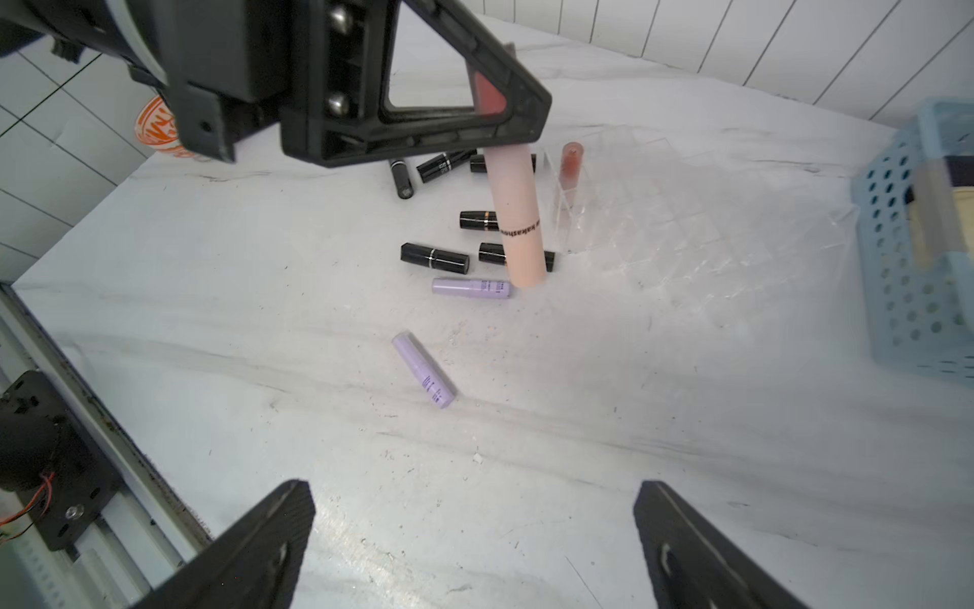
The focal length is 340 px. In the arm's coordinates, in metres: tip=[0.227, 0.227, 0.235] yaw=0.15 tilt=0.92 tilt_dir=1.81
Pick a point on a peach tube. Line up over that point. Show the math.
Peach tube: at (518, 221)
Where the gripper would land: (502, 488)
Gap right in the image: about 0.018 m
Gap up in the image: about 0.122 m
Image right, in the arm's axes = (cos(yaw), sin(yaw)) = (cos(0.15), sin(0.15)) = (0.989, 0.149)
Image up, in the arm's axes = (-sin(yaw), cos(yaw)) = (-0.149, 0.989)
Move = gap right * image right + gap up * image up = 0.018 * (0.989, 0.149) + 0.122 * (-0.149, 0.989) = (0.000, 0.123) m
Goal = tip + move = (0.227, 0.227) + (0.000, 0.123) = (0.227, 0.350) m
Length of the move = sqrt(0.000^2 + 0.123^2) = 0.123 m
Lined up to begin with (within 0.02 m)? 0.123 >= 0.02, so no
